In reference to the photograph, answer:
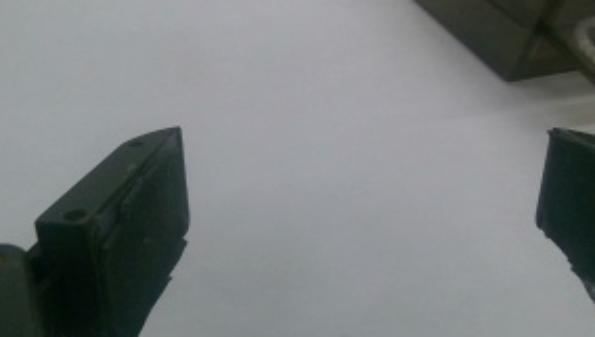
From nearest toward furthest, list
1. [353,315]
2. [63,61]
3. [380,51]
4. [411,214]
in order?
1. [353,315]
2. [411,214]
3. [63,61]
4. [380,51]

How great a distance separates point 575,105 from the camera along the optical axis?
26.2cm

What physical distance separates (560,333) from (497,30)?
179 millimetres

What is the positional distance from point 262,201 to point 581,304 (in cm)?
12.8

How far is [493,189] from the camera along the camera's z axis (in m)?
0.206

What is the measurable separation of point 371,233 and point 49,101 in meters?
0.168

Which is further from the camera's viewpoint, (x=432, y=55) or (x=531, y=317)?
(x=432, y=55)

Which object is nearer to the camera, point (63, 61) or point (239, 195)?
point (239, 195)

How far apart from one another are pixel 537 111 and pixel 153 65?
218 mm

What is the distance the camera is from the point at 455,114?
24.5cm

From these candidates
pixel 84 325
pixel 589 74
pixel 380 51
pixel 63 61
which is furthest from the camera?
pixel 380 51

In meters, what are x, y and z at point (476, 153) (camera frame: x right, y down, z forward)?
(0.089, -0.007, 0.223)

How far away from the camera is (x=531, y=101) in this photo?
10.21 inches

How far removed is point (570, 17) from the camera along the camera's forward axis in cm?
22.2

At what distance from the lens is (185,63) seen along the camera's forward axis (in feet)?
0.849

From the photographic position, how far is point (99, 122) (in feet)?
0.716

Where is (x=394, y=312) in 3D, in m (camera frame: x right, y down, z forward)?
(0.034, 0.050, 0.160)

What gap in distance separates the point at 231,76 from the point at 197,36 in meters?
0.048

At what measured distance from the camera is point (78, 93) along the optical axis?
0.232 meters

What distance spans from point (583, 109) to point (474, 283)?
156 mm

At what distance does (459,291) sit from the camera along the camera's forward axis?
0.167 meters

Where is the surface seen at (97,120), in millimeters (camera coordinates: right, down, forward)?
(-95, -23, 219)
